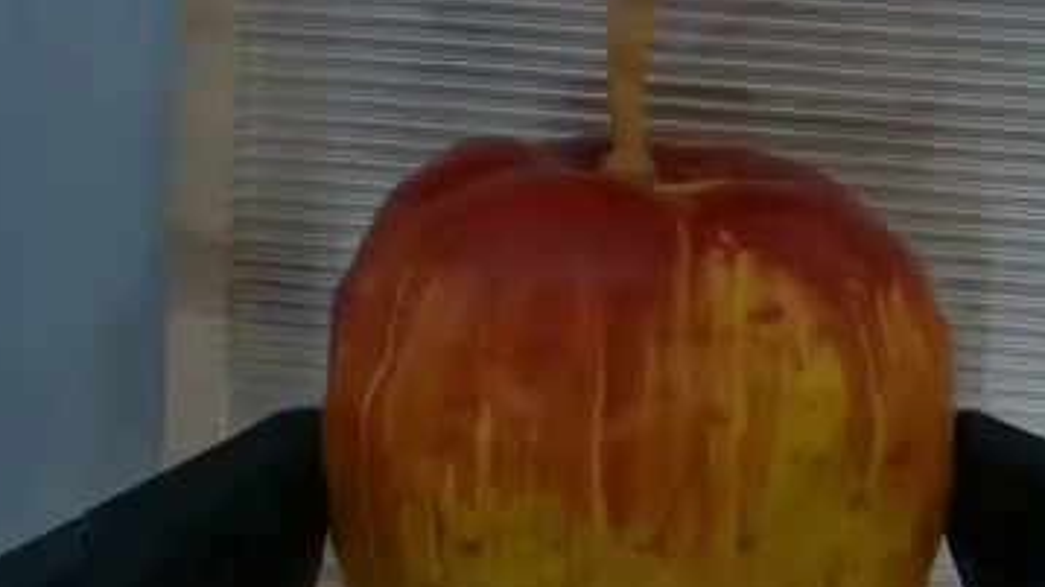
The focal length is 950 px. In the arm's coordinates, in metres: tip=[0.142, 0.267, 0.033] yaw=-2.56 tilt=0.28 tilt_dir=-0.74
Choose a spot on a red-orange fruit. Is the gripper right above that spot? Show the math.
Red-orange fruit: at (634, 506)
Spot straight below the gripper: (653, 462)
Error right in the image: about -0.002 m
Error up in the image: about 0.004 m
Image right, in the arm's axes = (cos(yaw), sin(yaw)) = (cos(-2.56), sin(-2.56)) = (-0.836, -0.549)
Image up, in the arm's axes = (-sin(yaw), cos(yaw)) = (0.549, -0.836)
Move = error right * image right + error up * image up = -0.002 * (-0.836, -0.549) + 0.004 * (0.549, -0.836) = (0.004, -0.002) m
Goal = tip + move = (0.142, 0.267) + (0.004, -0.002) = (0.146, 0.265) m
Length of the move = sqrt(0.004^2 + (-0.002)^2) = 0.004 m
Lined up (within 0.02 m)? 0.004 < 0.02, so yes
